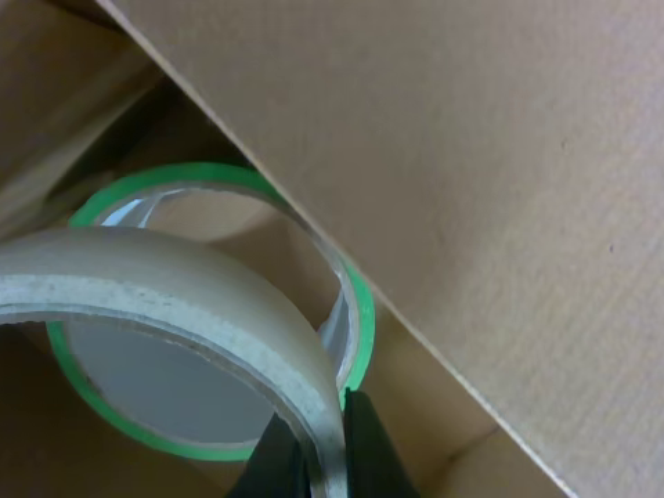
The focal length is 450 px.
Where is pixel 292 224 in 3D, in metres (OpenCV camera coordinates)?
(-0.015, -0.009, 0.167)

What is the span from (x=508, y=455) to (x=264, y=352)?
0.16 m

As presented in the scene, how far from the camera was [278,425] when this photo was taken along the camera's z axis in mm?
75

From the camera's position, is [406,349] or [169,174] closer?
[169,174]

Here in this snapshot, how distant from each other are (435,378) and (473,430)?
33 mm

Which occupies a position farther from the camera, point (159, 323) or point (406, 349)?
point (406, 349)

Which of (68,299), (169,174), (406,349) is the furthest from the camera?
(406,349)

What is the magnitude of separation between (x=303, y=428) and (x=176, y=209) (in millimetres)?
112

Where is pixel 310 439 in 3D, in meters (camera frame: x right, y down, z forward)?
(-0.004, 0.032, 0.075)

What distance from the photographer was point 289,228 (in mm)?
167

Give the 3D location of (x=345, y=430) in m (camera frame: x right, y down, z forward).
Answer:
(0.002, 0.031, 0.075)

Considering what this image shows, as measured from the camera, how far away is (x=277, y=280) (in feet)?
0.57

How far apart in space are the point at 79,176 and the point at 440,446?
18.3 cm

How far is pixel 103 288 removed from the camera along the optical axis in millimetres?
60

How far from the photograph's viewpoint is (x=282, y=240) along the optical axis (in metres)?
0.17

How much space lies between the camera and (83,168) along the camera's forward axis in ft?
0.52

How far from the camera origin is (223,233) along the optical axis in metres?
0.17

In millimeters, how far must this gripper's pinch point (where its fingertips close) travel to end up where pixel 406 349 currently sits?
95

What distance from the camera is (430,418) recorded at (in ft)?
0.64

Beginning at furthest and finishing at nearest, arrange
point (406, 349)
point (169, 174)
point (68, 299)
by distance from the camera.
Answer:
point (406, 349) → point (169, 174) → point (68, 299)

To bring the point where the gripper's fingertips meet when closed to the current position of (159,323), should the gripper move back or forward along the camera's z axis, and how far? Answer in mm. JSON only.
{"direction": "back", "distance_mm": 32}

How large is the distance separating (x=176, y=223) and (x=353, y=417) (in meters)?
0.11

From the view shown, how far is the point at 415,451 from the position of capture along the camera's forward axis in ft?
0.65

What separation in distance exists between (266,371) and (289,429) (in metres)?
0.01

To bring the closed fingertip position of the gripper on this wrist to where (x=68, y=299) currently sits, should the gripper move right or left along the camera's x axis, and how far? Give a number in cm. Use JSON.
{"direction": "left", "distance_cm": 3.4}

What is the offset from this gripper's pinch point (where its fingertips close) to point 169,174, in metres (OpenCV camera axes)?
(-0.038, -0.052, 0.012)
